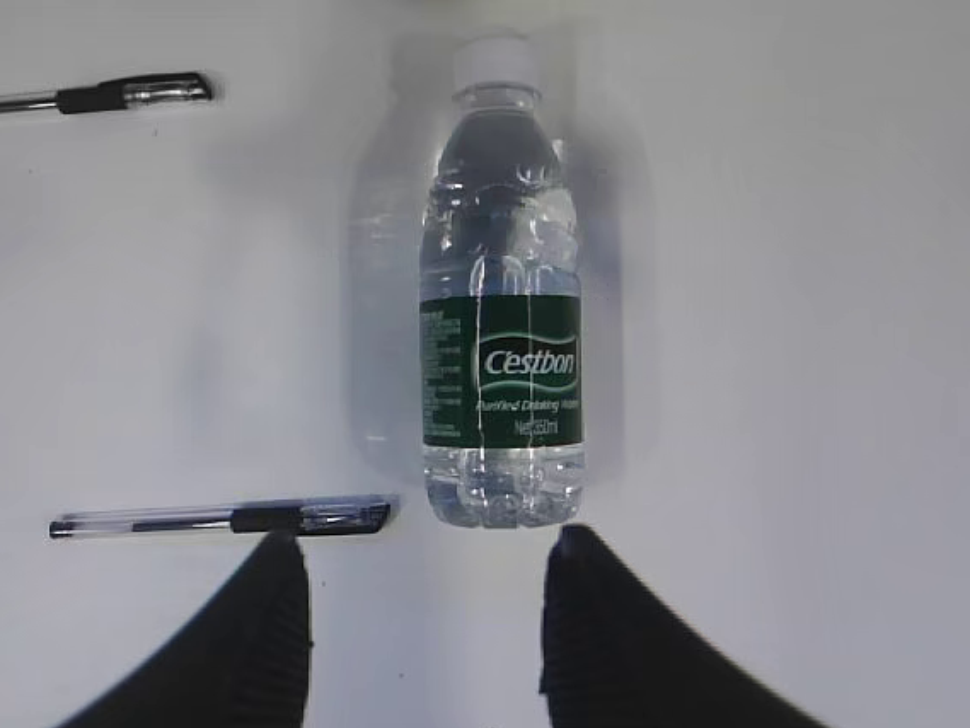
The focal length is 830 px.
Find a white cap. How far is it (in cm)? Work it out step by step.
Pixel: (490, 60)
Opposite edges: (453, 65), (533, 61)
Apparent span = sqrt((533 - 453)**2 + (65 - 61)**2) = 80 px
True span ~ 2.9 cm
Depth = focal length * true span / apparent span = 830 * 2.9 / 80 = 30.1 cm
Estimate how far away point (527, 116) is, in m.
0.30
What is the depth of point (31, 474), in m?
0.38
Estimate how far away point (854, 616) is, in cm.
32.8
